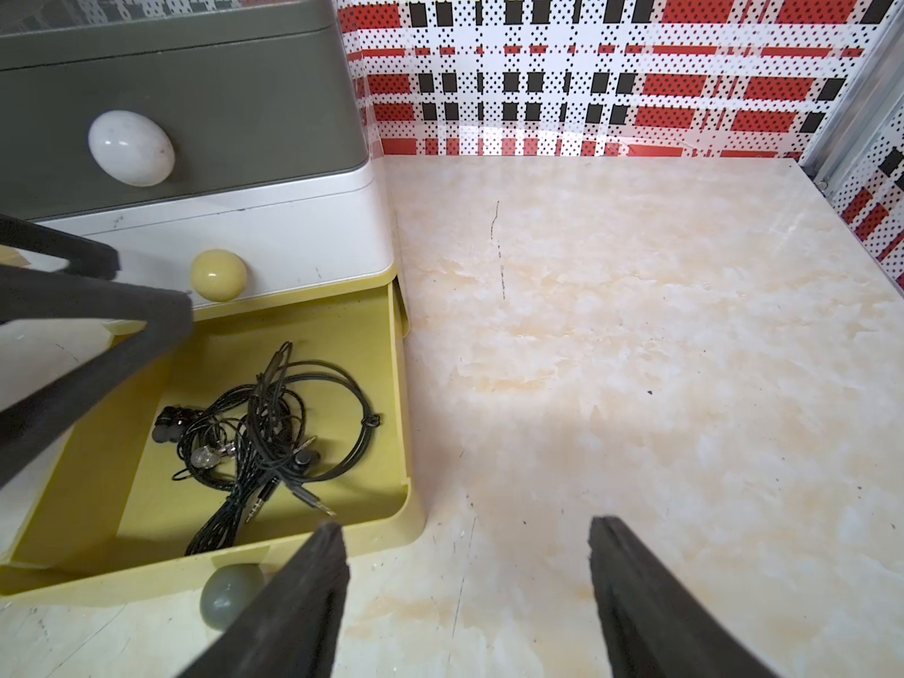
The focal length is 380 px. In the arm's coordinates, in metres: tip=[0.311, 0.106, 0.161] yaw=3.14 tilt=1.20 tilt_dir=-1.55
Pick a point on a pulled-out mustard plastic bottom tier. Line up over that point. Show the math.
Pulled-out mustard plastic bottom tier: pixel (113, 524)
Spot straight below the gripper: (481, 633)
Error right in the picture ≈ -0.232 m
Error up in the picture ≈ 0.050 m
Picture right, in the arm's axes = (cos(yaw), sin(yaw)) = (cos(3.14), sin(3.14)) = (-1.000, 0.002)
Picture up, in the arm's axes = (-sin(yaw), cos(yaw)) = (-0.002, -1.000)
Move = error right * picture right + error up * picture up = -0.232 * (-1.000, 0.002) + 0.050 * (-0.002, -1.000) = (0.232, -0.050) m
New position = tip + move = (0.311, 0.106) + (0.232, -0.050) = (0.543, 0.056) m
Distance to move = sqrt(0.232^2 + (-0.050)^2) = 0.237 m
Lined up already (within 0.02 m)? 0.237 >= 0.02, so no
